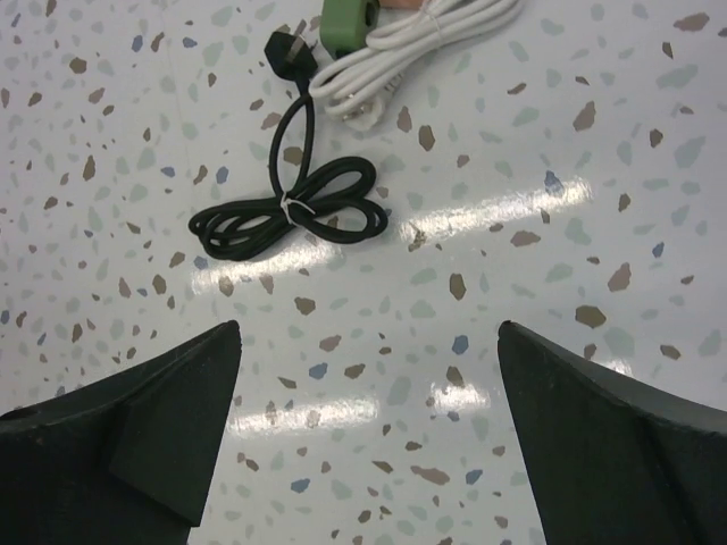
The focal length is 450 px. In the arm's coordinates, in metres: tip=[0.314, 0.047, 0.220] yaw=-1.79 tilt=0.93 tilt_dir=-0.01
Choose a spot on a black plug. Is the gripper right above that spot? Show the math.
Black plug: at (284, 51)
Where the gripper would land: (443, 308)
Gap right in the image ≈ -0.114 m
Gap up in the image ≈ 0.198 m
Image right, in the arm's axes = (cos(yaw), sin(yaw)) = (cos(-1.79), sin(-1.79)) = (-0.217, -0.976)
Image up, in the arm's axes = (-sin(yaw), cos(yaw)) = (0.976, -0.217)
Move = gap right × image right + gap up × image up = -0.114 × (-0.217, -0.976) + 0.198 × (0.976, -0.217) = (0.218, 0.068) m
New position = tip + move = (0.314, 0.047) + (0.218, 0.068) = (0.532, 0.115) m
Distance to move = √(0.218² + 0.068²) = 0.228 m
Lined up (within 0.02 m)? 0.228 ≥ 0.02, so no
